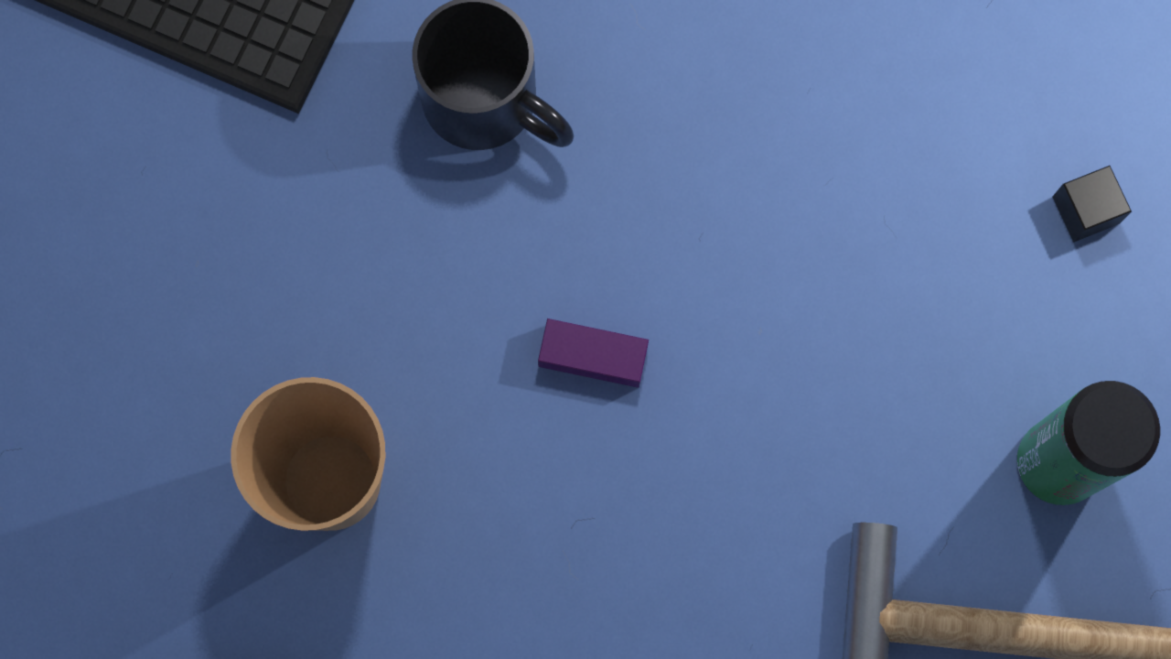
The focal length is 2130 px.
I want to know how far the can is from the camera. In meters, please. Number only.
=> 1.16
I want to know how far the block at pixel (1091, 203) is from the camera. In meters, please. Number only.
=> 1.30
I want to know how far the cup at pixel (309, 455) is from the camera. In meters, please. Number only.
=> 1.29
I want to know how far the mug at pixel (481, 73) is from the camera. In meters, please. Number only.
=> 1.34
